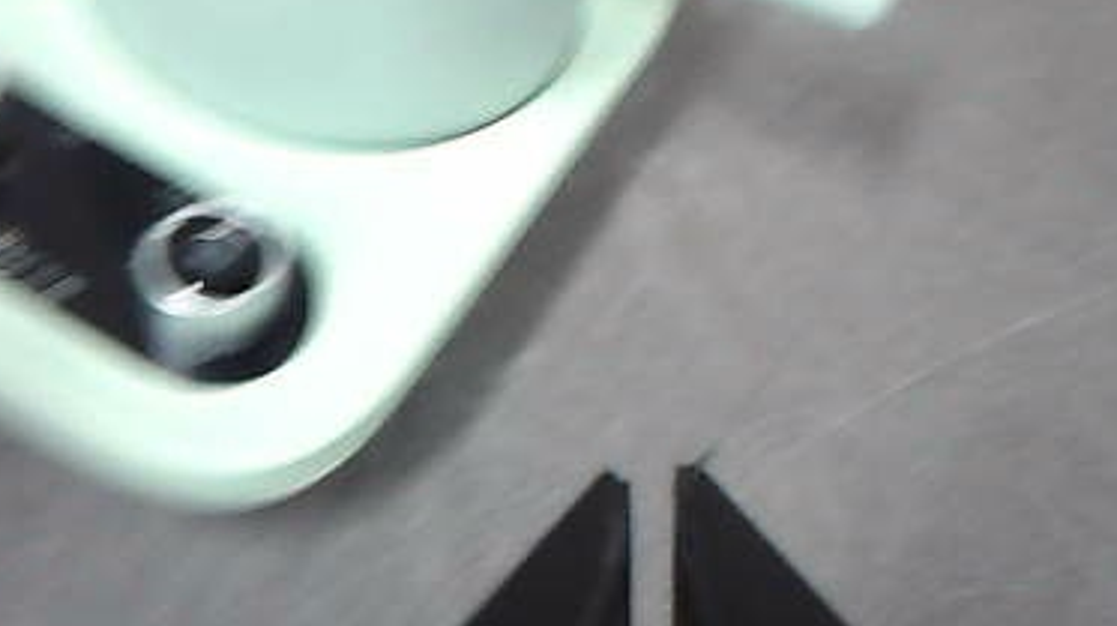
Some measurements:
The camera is 35.9 centimetres above the table.
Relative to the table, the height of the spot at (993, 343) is 0.0 centimetres.
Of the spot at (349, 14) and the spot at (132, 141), the spot at (349, 14) is higher.
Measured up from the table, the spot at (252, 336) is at 5.9 centimetres.
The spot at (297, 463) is 5.1 centimetres above the table.
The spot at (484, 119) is 5.8 centimetres above the table.
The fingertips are 24.8 centimetres off the table.
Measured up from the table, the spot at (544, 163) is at 5.2 centimetres.
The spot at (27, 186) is 5.8 centimetres above the table.
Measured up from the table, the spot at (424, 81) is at 8.3 centimetres.
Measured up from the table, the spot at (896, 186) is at 0.0 centimetres.
